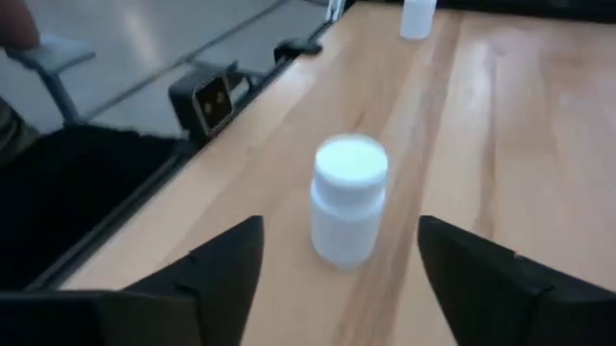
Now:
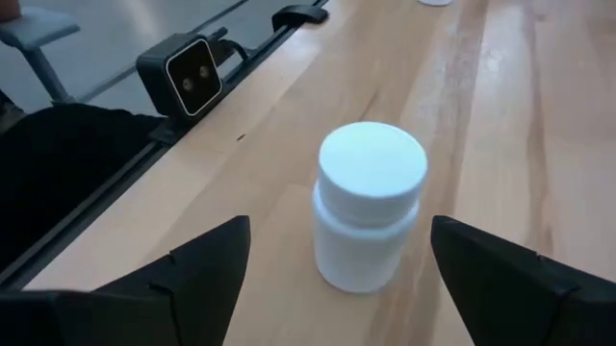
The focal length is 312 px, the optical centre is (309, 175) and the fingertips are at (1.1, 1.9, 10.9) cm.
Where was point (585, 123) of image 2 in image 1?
[529, 141]
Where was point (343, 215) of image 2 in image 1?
[332, 202]
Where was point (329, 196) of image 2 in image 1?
[323, 189]
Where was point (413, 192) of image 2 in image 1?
[379, 183]
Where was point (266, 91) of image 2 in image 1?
[270, 112]
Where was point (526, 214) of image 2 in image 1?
[476, 209]
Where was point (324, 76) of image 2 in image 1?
[319, 100]
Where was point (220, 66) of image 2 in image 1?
[232, 92]
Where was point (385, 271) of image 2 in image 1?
[365, 246]
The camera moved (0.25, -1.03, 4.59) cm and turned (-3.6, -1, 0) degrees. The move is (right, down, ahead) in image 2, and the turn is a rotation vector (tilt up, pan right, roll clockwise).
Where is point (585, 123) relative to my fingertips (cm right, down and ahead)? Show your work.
In image 1: (529, 141)
Lens distortion: small
Corrected for the turn = (529, 141) rotated by (3.6, 1, 0) degrees = (539, 120)
Parallax in x = 539 − 585 = -46 px
Pixels from centre = 539 − 309 = 230 px
Depth = (focal length × move right − pixels from centre × move ahead) ÷ parallax = (312 × 0.25 − 230 × 4.59) ÷ (-46) = (78 − 1055.7) ÷ (-46) = -977.7 ÷ (-46) = 21.3 cm
Right of the camera ≈ 19.2 cm
Down from the camera ≈ -3.6 cm
From the fingertips = (right, down, depth) − fingertips = (19.2, -3.6, 21.3) − (1.1, 1.9, 10.9) = (18.1, -5.5, 10.4) cm
Between the fingers? no
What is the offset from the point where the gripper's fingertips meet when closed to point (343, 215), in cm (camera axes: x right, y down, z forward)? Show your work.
In image 1: (332, 202)
Lens distortion: small
Corrected for the turn = (332, 202) rotated by (3.6, 1, 0) degrees = (337, 182)
Parallax in y = 182 − 215 = -33 px
Pixels from centre = 182 − 175 = 7 px
Depth = (focal length × move down − pixels from centre × move ahead) ÷ parallax = (312 × (-1.03) − 7 × 4.59) ÷ (-33) = (-321.36 − 32.13) ÷ (-33) = -353.49 ÷ (-33) = 10.7 cm
Right of the camera = (x − centre x) × depth ÷ focal length = (343 − 309) × 10.7 ÷ 312 = 1.2 cm
Down from the camera = (y − centre y) × depth ÷ focal length = (215 − 175) × 10.7 ÷ 312 = 1.4 cm
From the fingertips = (right, down, depth) − fingertips = (1.2, 1.4, 10.7) − (1.1, 1.9, 10.9) = (0.1, -0.5, -0.2) cm
Between the fingers? yes
